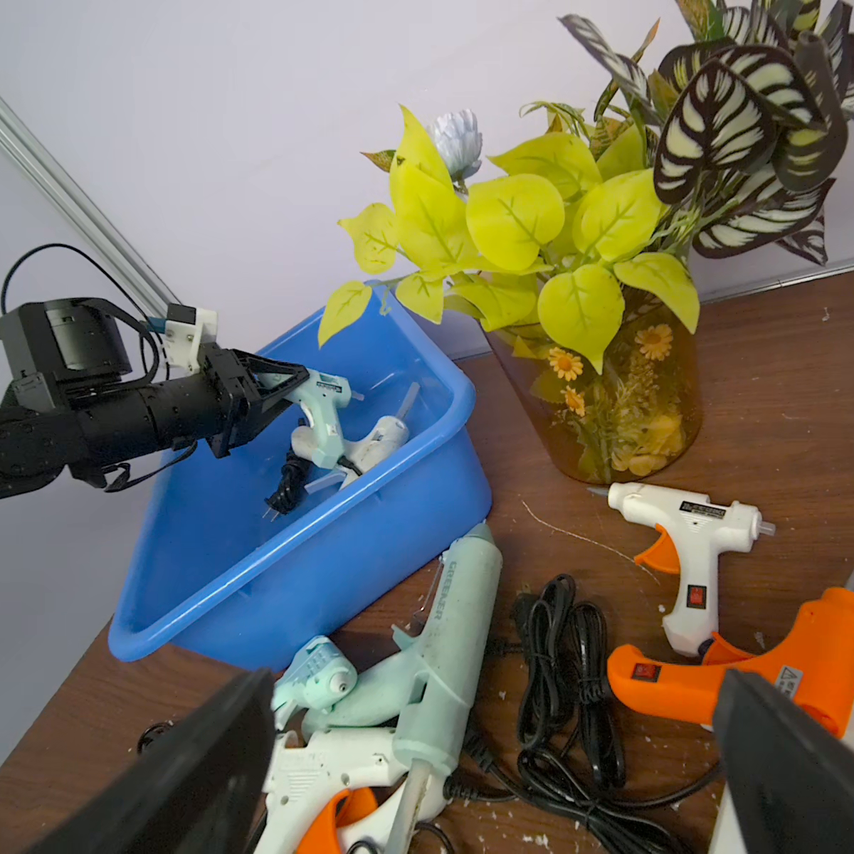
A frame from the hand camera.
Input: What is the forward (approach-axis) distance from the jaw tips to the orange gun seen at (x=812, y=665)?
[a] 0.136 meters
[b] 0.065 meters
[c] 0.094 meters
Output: c
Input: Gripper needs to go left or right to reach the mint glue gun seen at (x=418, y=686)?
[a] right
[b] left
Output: b
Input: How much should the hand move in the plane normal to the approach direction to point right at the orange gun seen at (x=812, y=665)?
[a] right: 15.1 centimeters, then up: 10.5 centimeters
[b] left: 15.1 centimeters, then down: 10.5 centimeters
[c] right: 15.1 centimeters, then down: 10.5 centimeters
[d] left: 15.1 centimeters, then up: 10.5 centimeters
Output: c
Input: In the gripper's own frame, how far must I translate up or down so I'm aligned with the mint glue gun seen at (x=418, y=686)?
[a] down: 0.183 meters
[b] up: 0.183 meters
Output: a
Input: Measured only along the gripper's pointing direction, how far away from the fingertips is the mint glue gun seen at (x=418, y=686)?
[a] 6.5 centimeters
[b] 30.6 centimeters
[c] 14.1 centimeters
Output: c
